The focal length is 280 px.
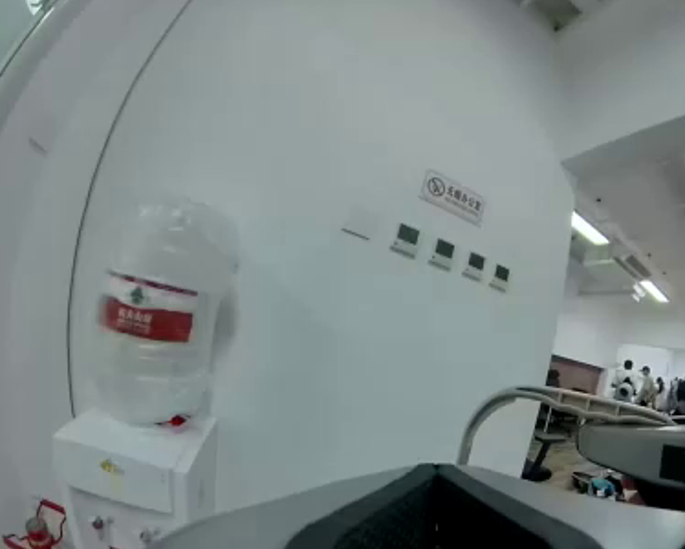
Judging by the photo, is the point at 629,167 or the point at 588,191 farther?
the point at 588,191

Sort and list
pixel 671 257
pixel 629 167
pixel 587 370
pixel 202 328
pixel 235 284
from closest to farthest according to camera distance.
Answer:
pixel 202 328, pixel 235 284, pixel 629 167, pixel 671 257, pixel 587 370

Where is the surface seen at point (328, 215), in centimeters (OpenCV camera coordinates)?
(-4.1, -16.7, 80.9)

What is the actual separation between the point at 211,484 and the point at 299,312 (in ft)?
1.704

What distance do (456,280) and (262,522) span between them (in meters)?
0.898

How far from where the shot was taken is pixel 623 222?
8.626 ft

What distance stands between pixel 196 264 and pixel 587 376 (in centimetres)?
572.9

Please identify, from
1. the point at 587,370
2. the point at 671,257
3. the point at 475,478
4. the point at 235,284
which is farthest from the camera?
the point at 587,370

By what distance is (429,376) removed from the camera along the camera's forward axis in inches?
31.53

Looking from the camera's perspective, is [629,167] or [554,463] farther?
[554,463]

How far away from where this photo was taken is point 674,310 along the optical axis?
2596 millimetres

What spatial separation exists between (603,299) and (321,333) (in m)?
5.645

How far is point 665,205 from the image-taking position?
77.57 inches

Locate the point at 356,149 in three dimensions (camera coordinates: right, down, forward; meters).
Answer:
(0.029, -0.384, 0.851)

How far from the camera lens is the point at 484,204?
92.4 cm

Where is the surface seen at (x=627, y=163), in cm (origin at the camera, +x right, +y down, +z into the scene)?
(127.6, -63.0, 86.5)

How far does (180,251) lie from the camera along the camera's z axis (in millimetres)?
505

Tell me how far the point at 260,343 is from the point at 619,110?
170.8 centimetres

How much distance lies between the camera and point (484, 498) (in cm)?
5.7

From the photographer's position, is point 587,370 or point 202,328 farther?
point 587,370

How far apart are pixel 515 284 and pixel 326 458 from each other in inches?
35.56

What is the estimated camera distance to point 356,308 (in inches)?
31.05

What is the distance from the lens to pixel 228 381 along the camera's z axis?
0.701m
